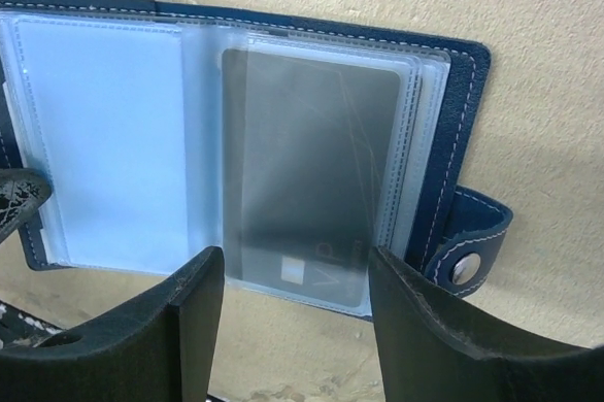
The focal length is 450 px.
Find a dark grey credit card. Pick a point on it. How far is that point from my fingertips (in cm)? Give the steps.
Where the fingertips would meet: pixel (295, 255), depth: about 15.0 cm
Dark grey credit card: pixel (311, 108), depth: about 13.3 cm
Ahead = object depth - fingertip depth = 13.3 - 15.0 = -1.7 cm
Right of the fingertips: about 0.5 cm
Down from the fingertips: about -4.5 cm
Distance = sqrt(ahead^2 + right^2 + down^2) = sqrt((-1.7)^2 + 0.5^2 + (-4.5)^2) = 4.8 cm
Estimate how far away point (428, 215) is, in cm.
14.1
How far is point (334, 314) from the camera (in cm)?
18.0
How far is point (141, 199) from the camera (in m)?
0.158
